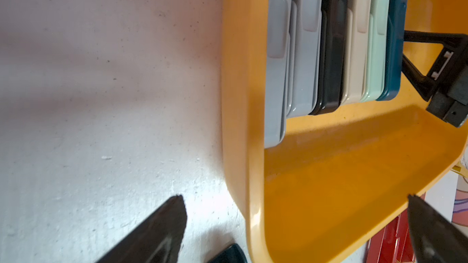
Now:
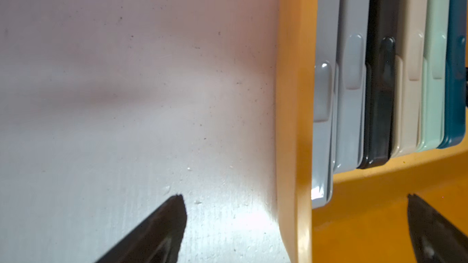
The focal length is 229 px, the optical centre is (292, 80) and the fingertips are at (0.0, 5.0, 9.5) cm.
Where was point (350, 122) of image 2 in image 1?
[305, 65]
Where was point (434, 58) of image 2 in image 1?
[378, 14]
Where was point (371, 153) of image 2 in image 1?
[324, 99]
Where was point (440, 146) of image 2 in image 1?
[380, 98]
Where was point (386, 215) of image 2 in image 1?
[329, 167]
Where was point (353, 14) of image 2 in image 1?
out of view
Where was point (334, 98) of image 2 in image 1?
[290, 38]
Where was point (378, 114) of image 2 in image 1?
[332, 59]
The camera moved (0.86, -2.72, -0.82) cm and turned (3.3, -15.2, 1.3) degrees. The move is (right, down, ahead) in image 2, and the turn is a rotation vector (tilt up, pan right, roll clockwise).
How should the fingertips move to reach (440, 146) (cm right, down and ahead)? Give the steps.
Match in image 1: (380, 98)
Lens distortion: small, but non-square pixels can throw off triangulation
Depth: about 19.7 cm
Right of the camera: about 12.8 cm
Down from the camera: about 5.4 cm
Offset = (right, down, depth) - fingertips = (12.8, 5.4, 19.7) - (0.0, 5.0, 9.5) = (12.8, 0.4, 10.2) cm
Between the fingers? no
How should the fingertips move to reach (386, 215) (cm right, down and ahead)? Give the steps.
Match in image 1: (329, 167)
Lens distortion: small
Corrected for the turn = (329, 167) rotated by (-3.3, 15.2, -1.3) degrees = (400, 189)
Disparity in y = 189 - 215 = -26 px
Pixels from centre = 189 - 80 = 109 px
Depth = (focal length * move down - pixels from centre * move ahead) / disparity = (229 * (-2.72) - 109 * (-0.82)) / (-26) = (-622.88 - (-89.38)) / (-26) = -533.5 / (-26) = 20.5 cm
Right of the camera: about 8.5 cm
Down from the camera: about 11.4 cm
Offset = (right, down, depth) - fingertips = (8.5, 11.4, 20.5) - (0.0, 5.0, 9.5) = (8.5, 6.4, 11.0) cm
Between the fingers? no
